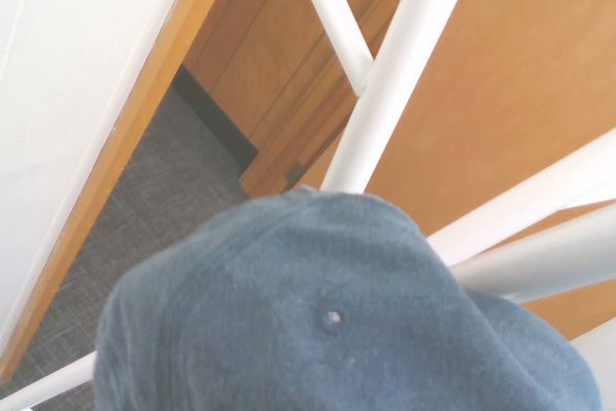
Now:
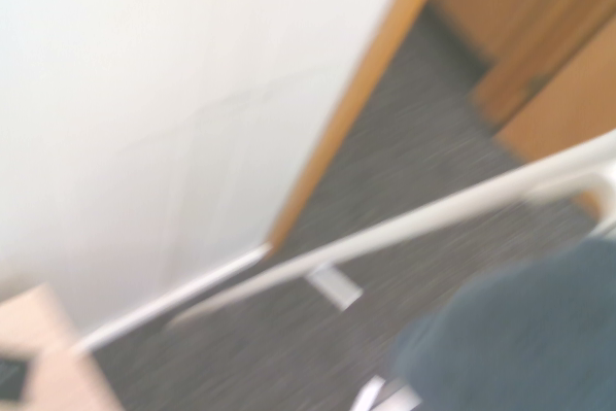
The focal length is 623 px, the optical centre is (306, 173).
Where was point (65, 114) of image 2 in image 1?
out of view
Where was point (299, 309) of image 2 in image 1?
out of view
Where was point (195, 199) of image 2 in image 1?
out of view
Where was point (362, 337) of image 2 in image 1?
out of view
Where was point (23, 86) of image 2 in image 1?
out of view
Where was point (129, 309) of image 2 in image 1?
out of view
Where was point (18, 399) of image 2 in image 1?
out of view
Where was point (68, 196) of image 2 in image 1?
out of view
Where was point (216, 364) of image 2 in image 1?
out of view
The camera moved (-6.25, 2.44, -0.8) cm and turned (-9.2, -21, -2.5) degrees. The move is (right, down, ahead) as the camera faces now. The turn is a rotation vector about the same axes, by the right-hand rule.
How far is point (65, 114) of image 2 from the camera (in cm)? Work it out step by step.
Match in image 1: out of view, so can't triangulate
Depth by eye ≈ 62.3 cm
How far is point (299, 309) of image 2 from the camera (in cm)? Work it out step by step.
Match in image 1: out of view, so can't triangulate
Depth by eye ≈ 149.9 cm
